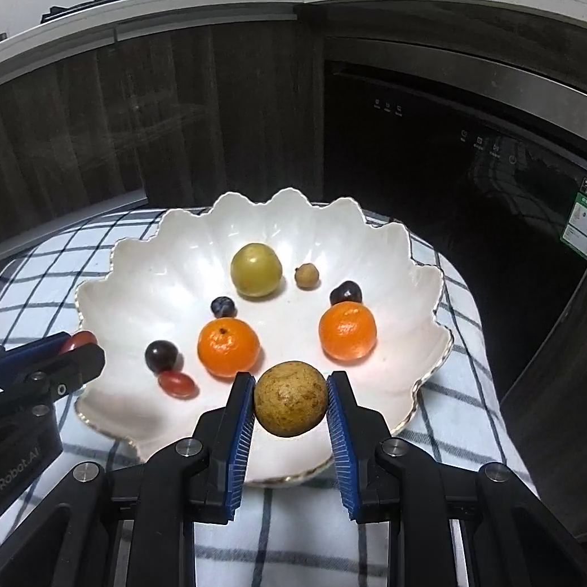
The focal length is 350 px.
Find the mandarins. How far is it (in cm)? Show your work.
Location: (227, 348)
Endpoints: (199, 359), (256, 334)
Span in pixels = sqrt((256 - 199)**2 + (359 - 334)**2) = 62 px
Real span ~ 4.7 cm
Depth = focal length * real span / span in pixels = 350 * 4.7 / 62 = 26.5 cm
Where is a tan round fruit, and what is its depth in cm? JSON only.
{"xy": [291, 397], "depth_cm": 10.7}
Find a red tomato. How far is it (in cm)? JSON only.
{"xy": [78, 341], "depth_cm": 15.8}
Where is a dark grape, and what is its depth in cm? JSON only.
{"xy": [161, 355], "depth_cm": 25.3}
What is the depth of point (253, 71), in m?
0.608
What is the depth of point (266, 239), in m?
0.355
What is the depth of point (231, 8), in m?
0.498
